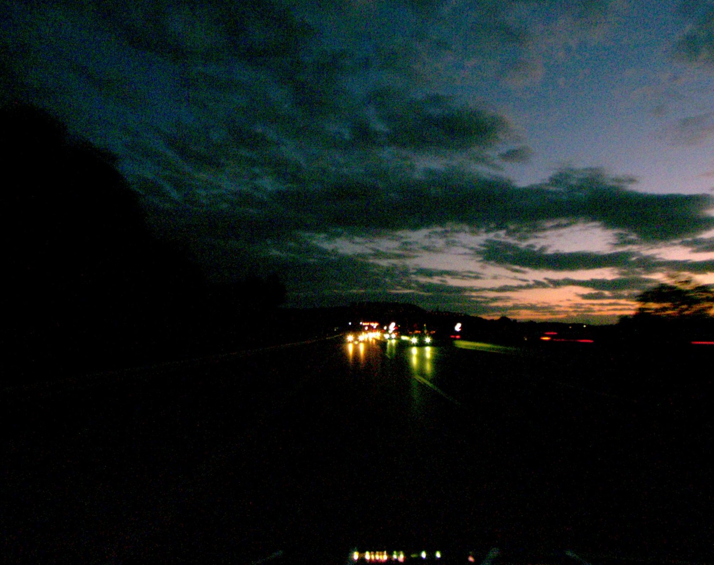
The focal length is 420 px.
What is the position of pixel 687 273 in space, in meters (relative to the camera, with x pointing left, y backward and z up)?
(-34.27, -42.89, 0.42)

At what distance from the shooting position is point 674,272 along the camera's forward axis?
44766 millimetres

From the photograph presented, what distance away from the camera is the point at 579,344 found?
21408 mm

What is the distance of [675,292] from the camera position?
43.2 meters

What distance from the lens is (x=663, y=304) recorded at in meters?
47.1

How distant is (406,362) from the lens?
21663 mm

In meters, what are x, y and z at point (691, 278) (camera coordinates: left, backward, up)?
(-34.26, -42.33, -0.04)

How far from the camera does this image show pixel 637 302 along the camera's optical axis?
161ft

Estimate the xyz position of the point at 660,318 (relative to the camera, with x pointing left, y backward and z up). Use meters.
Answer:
(-33.95, -45.61, -4.35)

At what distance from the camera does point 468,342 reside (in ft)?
124

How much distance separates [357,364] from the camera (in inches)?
855

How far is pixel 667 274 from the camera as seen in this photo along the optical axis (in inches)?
1750
